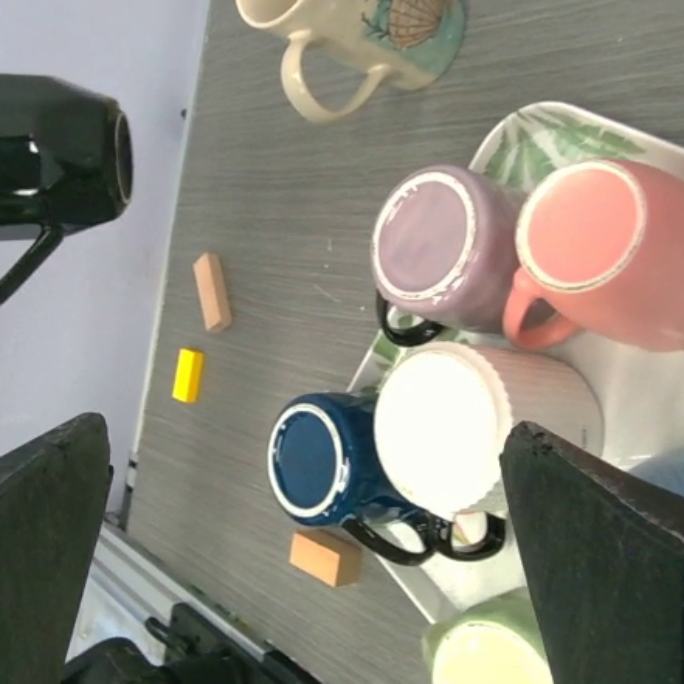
**Question:** A lid slides in horizontally and hides the mug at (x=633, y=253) only after hiding the handle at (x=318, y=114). From which side of the image does it enter: right or left?
**Answer:** left

**Question:** After trading the spots of the handle and the mug, which way would the mug have moved in the picture, right or left?
**Answer:** left

**Question:** Comparing closeness to the camera, which of these claims is a mistake: the handle is nearer or the mug is nearer?
**Answer:** the handle is nearer

**Question:** If a second camera were placed far out along the first camera's view direction, facing back at it, which object would it see as closer, the handle or the mug?
**Answer:** the handle

**Question:** Which is safer from a crop that removes the top part of the photo, the handle or the mug?
**Answer:** the mug

